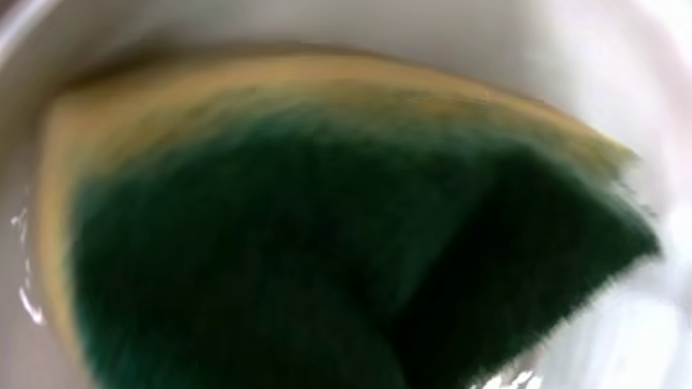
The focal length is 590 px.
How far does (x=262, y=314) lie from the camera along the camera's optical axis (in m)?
0.077

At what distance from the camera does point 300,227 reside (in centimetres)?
7.8

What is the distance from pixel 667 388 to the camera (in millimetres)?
145

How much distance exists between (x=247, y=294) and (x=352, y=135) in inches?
0.98

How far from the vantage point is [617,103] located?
4.64 inches

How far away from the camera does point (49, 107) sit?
2.90 inches

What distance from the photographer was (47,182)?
0.243 ft

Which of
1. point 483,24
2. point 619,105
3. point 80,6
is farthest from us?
point 619,105

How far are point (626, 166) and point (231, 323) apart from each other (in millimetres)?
91

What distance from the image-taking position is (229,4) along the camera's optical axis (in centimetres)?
7.9

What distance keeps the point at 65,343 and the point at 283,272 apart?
0.105ft

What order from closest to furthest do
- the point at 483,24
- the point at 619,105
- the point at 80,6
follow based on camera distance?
the point at 80,6, the point at 483,24, the point at 619,105

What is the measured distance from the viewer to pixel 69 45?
2.84 inches

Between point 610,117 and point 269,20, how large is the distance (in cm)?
7.5

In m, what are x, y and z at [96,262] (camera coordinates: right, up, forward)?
(-0.031, -0.009, 0.075)

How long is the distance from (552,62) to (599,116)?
0.060ft

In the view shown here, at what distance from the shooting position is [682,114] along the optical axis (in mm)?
126

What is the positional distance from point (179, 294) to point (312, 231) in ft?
0.063

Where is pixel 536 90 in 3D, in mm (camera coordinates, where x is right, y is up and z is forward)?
(36, 19, 108)

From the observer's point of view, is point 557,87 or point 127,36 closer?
point 127,36

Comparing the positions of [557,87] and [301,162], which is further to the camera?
[557,87]

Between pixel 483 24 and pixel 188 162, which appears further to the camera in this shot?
pixel 483 24

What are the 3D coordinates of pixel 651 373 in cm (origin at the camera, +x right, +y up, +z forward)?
(7.7, -4.5, 14.3)
